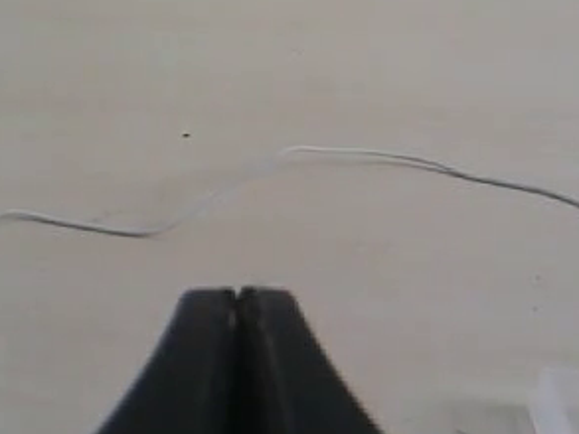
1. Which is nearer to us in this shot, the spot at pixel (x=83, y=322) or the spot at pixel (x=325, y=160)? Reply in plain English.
It looks like the spot at pixel (x=83, y=322) is nearer.
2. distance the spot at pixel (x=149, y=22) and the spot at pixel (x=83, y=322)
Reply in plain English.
The distance is about 20.4 centimetres.
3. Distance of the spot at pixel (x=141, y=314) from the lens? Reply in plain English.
Around 35.2 centimetres.
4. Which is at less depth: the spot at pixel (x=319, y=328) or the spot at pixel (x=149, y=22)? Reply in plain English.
Should be the spot at pixel (x=319, y=328).
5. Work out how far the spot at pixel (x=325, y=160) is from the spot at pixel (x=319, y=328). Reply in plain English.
About 9.6 centimetres.
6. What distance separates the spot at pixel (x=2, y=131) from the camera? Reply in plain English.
Roughly 41.6 centimetres.
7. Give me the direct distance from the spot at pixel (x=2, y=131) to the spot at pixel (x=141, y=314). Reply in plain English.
Roughly 12.0 centimetres.
